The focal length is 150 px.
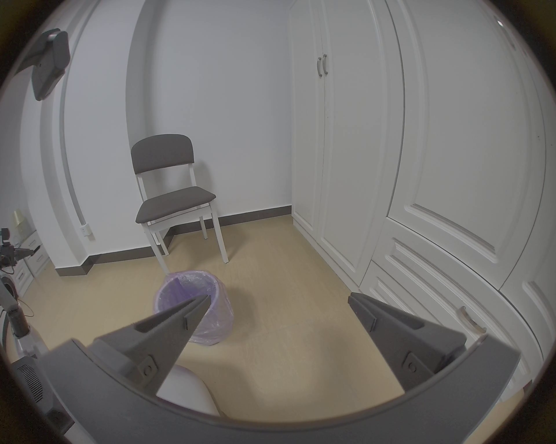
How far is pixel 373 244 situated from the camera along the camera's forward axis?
499 millimetres

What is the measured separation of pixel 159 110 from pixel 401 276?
5.369 feet

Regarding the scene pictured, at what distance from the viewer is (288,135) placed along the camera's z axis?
1149 mm

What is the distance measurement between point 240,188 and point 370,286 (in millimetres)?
1128

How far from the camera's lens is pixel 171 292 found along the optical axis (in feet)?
1.48

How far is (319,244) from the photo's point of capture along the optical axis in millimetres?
903

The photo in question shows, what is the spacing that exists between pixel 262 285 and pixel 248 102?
125.9cm

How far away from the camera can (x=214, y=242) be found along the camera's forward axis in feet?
3.60

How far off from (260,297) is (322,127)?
0.89 meters

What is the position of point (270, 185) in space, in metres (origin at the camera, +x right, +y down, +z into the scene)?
(-0.051, -0.328, 1.304)

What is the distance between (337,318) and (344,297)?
0.13m

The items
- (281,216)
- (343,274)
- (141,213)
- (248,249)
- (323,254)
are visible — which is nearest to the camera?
(141,213)

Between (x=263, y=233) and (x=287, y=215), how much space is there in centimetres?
38.7

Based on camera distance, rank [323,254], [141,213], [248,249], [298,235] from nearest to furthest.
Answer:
[141,213] < [323,254] < [248,249] < [298,235]

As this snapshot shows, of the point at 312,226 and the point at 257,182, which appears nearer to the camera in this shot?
the point at 312,226

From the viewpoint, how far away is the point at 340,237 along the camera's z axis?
0.69 metres

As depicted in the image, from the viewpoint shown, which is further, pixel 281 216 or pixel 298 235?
pixel 281 216

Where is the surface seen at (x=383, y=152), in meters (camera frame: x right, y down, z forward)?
(0.339, -0.224, 0.388)

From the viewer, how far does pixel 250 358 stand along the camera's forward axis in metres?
0.43

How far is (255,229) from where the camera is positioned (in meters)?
1.26

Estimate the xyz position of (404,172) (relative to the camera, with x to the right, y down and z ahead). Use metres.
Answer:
(0.367, -0.144, 0.337)

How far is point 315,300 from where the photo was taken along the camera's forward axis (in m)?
0.66
